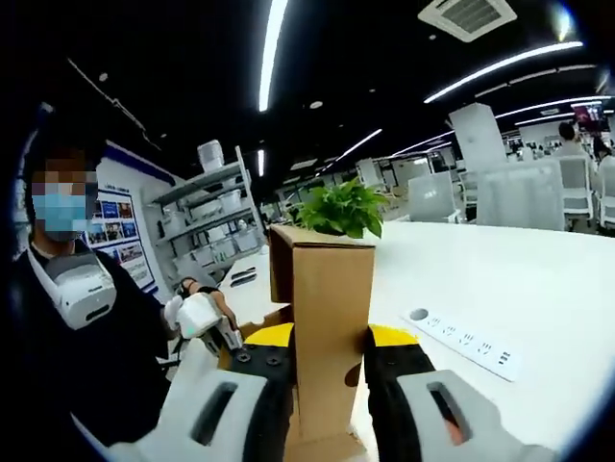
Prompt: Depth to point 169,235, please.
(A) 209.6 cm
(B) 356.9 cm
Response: (A) 209.6 cm

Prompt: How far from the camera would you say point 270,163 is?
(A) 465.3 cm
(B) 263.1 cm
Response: (A) 465.3 cm

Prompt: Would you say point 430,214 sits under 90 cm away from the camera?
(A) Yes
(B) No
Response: (B) No

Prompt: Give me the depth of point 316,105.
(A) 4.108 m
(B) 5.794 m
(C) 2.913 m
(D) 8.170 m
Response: (C) 2.913 m

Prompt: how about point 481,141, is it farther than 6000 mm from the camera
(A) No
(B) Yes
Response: (A) No

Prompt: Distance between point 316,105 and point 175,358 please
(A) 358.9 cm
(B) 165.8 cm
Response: (A) 358.9 cm

